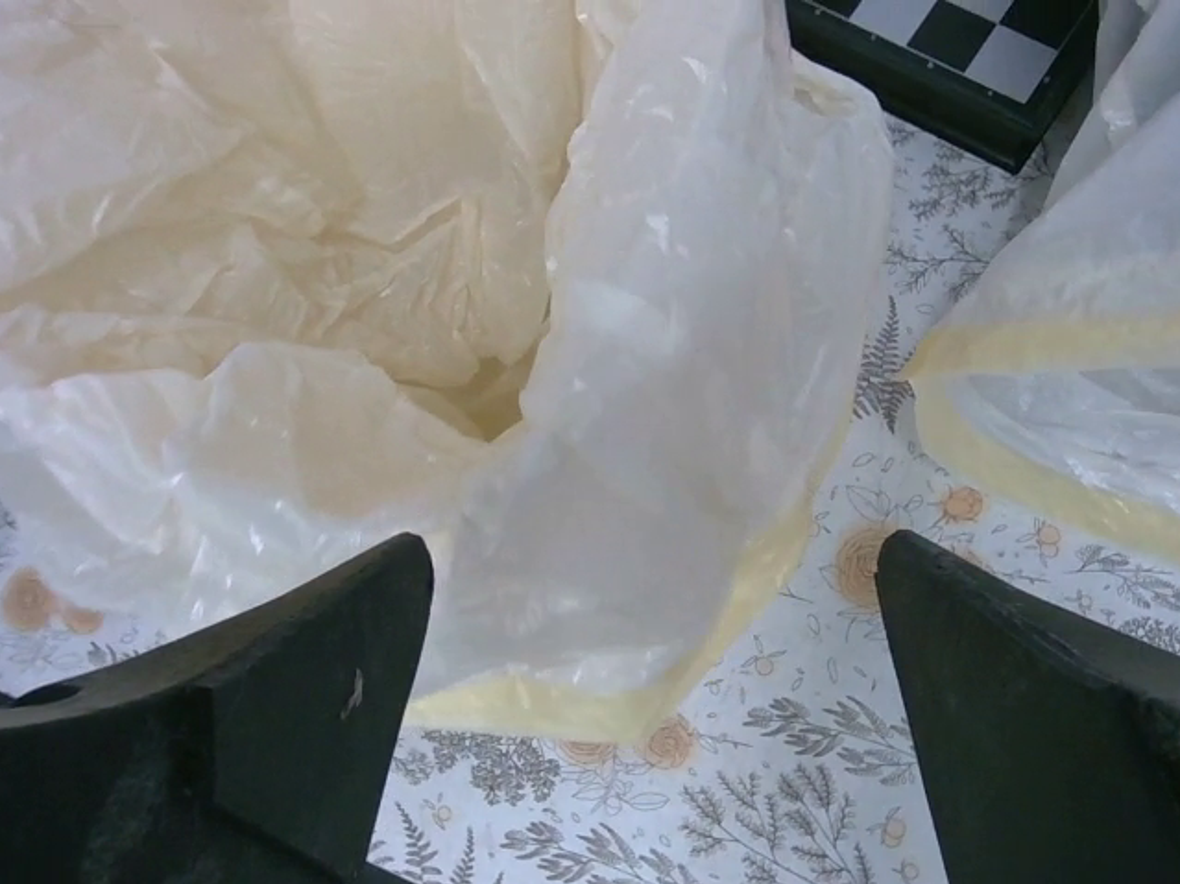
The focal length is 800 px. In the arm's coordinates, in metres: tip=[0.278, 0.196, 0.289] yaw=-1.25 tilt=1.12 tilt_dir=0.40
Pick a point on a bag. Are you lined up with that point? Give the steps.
Bag: pixel (364, 268)
Spot straight below the gripper: (702, 582)
Offset right in the picture ≈ -0.162 m
Offset up in the picture ≈ 0.152 m
Picture right, in the arm's axes = (cos(yaw), sin(yaw)) = (cos(-1.25), sin(-1.25)) = (0.315, -0.949)
Picture up, in the arm's axes = (-sin(yaw), cos(yaw)) = (0.949, 0.315)
Move = offset right × picture right + offset up × picture up = -0.162 × (0.315, -0.949) + 0.152 × (0.949, 0.315) = (0.093, 0.202) m
Goal = tip + move = (0.278, 0.196) + (0.093, 0.202) = (0.371, 0.398) m
Length of the move = √(0.093² + 0.202²) = 0.222 m
Lined up (within 0.02 m)? 0.222 ≥ 0.02, so no
